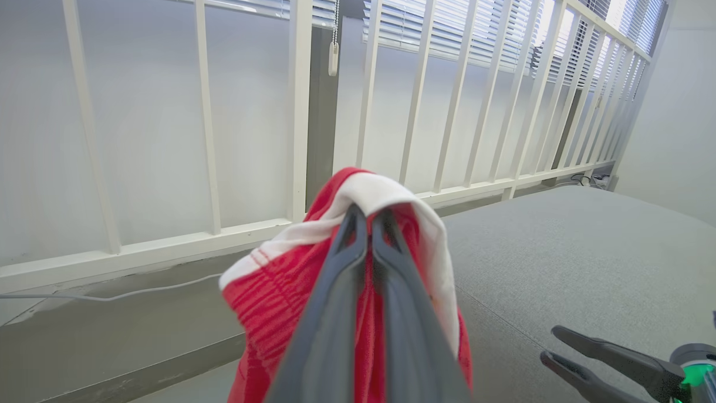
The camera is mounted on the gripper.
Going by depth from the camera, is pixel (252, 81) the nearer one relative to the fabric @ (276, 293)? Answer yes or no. No.
